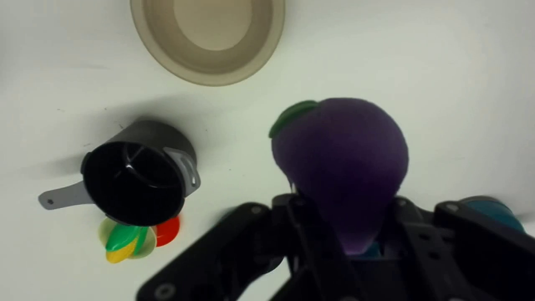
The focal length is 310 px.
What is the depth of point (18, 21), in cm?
34.6
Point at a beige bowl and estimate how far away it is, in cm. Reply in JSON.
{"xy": [210, 38], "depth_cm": 35.8}
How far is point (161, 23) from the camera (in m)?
0.334
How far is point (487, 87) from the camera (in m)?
0.397
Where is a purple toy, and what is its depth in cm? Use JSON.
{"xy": [340, 151], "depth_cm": 13.4}
